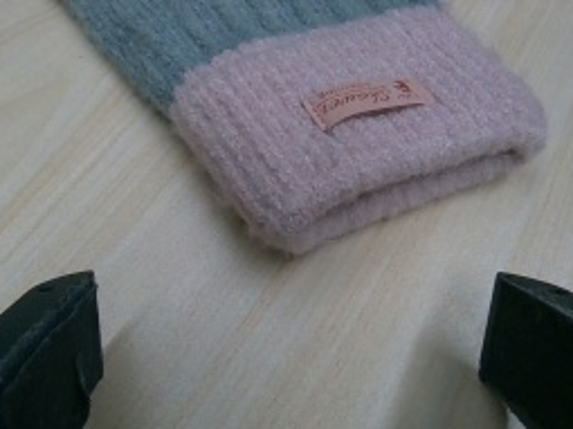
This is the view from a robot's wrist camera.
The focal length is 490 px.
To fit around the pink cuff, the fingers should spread 52 mm.
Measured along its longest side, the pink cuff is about 79 mm.
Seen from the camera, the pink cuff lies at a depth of 102 mm.
